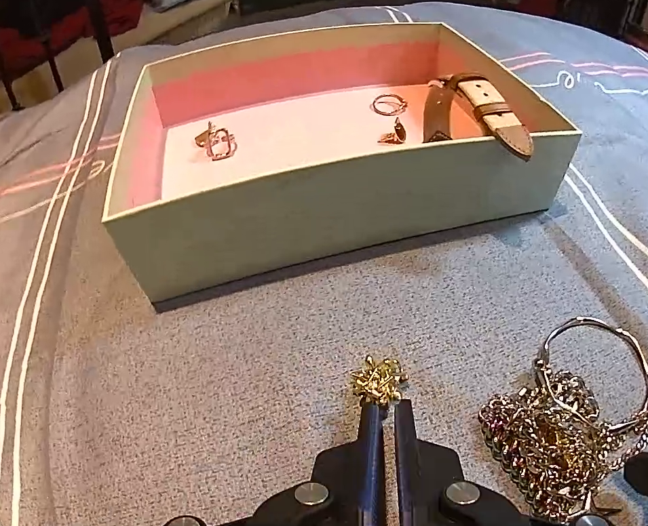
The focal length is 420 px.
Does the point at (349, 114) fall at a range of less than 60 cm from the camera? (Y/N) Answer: Y
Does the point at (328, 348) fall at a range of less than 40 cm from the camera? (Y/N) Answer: Y
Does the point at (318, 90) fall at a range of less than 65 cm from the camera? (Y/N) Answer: Y
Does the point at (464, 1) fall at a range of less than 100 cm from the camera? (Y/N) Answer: N
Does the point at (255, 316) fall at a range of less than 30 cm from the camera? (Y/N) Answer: Y
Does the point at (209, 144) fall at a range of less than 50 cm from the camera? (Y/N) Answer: Y
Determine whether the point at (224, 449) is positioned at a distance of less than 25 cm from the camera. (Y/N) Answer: Y
